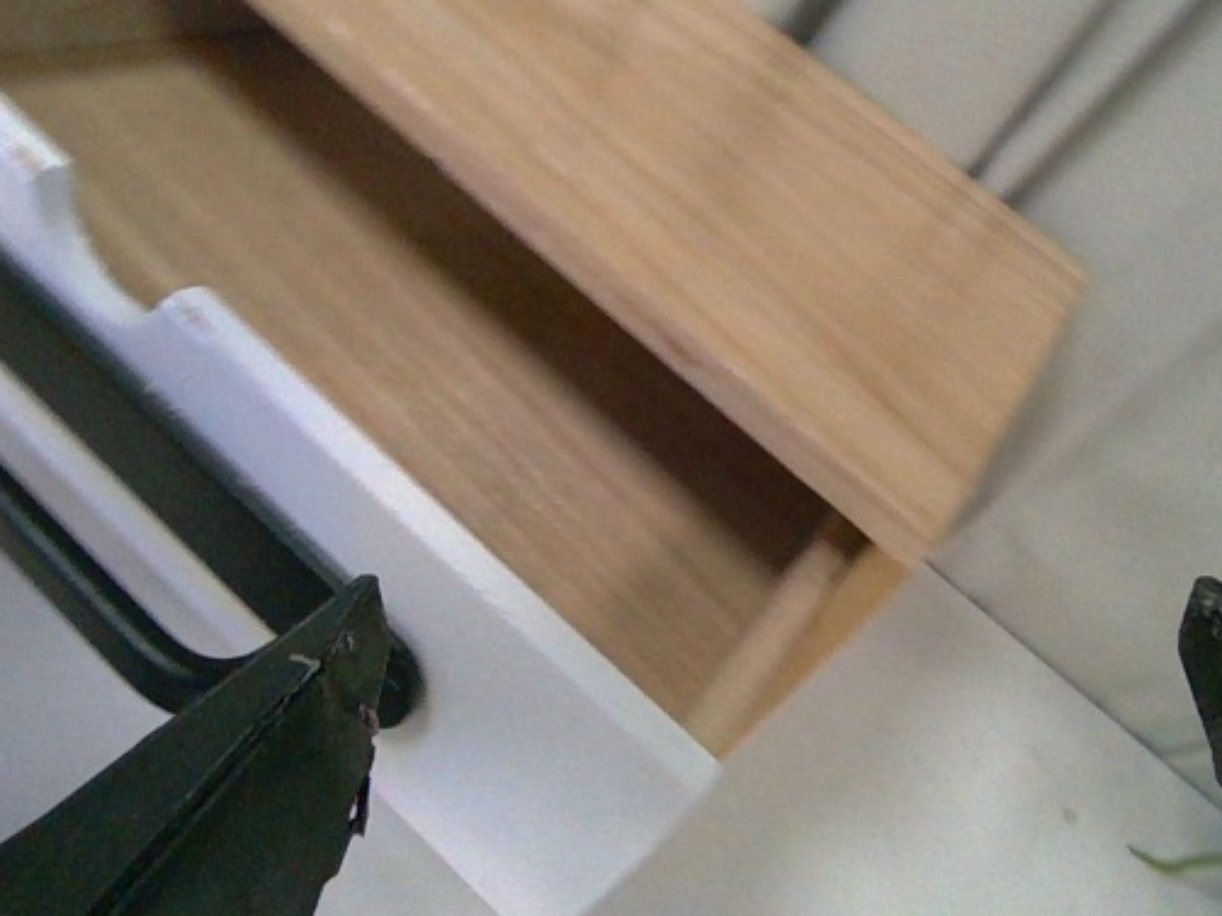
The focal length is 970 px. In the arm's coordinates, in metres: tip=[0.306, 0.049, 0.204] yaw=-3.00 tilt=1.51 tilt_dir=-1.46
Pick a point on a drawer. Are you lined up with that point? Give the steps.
Drawer: at (598, 465)
Where the gripper would land, going straight down: (539, 880)
Offset right in the image ≈ 0.025 m
Offset up in the image ≈ 0.185 m
Image right, in the arm's axes = (cos(yaw), sin(yaw)) = (cos(-3.00), sin(-3.00)) = (-0.990, -0.141)
Image up, in the arm's axes = (-sin(yaw), cos(yaw)) = (0.141, -0.990)
Move = offset right · image right + offset up · image up = 0.025 · (-0.990, -0.141) + 0.185 · (0.141, -0.990) = (0.001, -0.187) m
Target = tip + move = (0.306, 0.049) + (0.001, -0.187) = (0.307, -0.138) m
Length of the move = √(0.001² + (-0.187)²) = 0.187 m
Lined up (within 0.02 m)? 0.187 ≥ 0.02, so no
